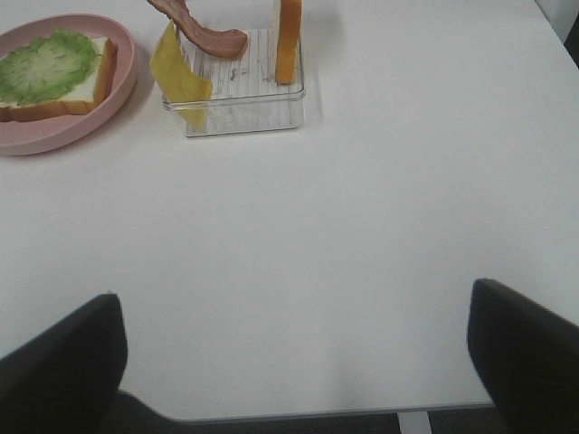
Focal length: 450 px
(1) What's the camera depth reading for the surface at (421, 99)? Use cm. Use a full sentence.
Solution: The surface at (421, 99) appears at a camera distance of 45.4 cm.
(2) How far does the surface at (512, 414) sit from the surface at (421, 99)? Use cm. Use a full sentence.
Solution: The distance separating the surface at (421, 99) and the surface at (512, 414) is roughly 39.1 cm.
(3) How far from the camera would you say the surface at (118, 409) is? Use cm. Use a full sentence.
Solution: Measured from the camera, the surface at (118, 409) is 30.8 cm away.
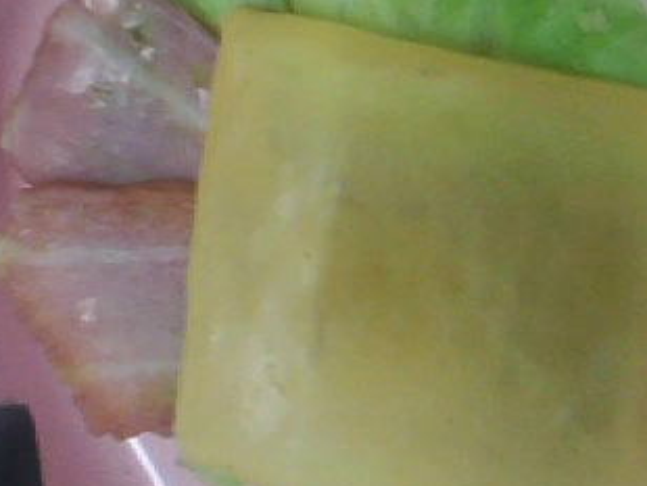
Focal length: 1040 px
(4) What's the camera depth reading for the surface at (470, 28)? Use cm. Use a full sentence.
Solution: The surface at (470, 28) appears at a camera distance of 15.1 cm.
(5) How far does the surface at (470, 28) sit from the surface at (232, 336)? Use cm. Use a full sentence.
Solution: The distance separating the surface at (232, 336) and the surface at (470, 28) is roughly 6.5 cm.
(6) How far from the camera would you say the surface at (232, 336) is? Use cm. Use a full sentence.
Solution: Measured from the camera, the surface at (232, 336) is 17.6 cm away.
